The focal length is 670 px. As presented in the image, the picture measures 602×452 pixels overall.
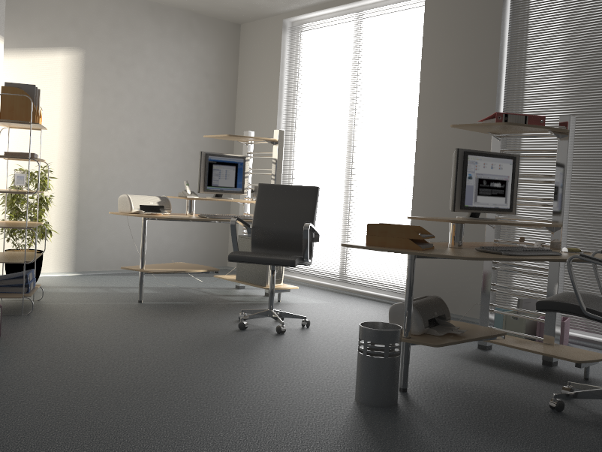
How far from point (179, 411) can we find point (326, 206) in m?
4.27

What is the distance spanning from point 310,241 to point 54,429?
267cm

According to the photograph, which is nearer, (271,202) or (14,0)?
(271,202)

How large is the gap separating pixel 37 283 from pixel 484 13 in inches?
183

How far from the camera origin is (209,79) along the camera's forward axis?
7824mm

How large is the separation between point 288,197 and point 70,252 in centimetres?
293

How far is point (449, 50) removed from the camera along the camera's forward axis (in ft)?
19.0

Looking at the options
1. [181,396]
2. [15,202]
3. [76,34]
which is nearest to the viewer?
[181,396]

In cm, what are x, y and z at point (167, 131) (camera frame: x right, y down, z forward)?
(-152, -108, 750)

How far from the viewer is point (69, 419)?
109 inches

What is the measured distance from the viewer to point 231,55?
801cm

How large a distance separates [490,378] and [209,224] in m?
4.79

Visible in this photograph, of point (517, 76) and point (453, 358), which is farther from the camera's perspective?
point (517, 76)

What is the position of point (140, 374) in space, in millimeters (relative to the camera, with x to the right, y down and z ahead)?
(-835, 771, 3471)

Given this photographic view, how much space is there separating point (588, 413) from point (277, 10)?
548 centimetres

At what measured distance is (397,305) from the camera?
3.55 m

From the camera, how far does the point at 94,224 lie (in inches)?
276

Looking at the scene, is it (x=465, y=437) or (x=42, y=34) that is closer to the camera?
(x=465, y=437)

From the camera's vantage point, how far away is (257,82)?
25.6ft

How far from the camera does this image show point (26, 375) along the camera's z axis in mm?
3335

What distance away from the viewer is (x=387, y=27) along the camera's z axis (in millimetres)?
6565

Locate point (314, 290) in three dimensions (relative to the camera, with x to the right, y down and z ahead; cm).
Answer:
(14, 66, 679)

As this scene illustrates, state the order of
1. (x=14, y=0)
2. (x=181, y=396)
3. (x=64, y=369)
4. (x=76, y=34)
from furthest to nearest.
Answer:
(x=76, y=34), (x=14, y=0), (x=64, y=369), (x=181, y=396)
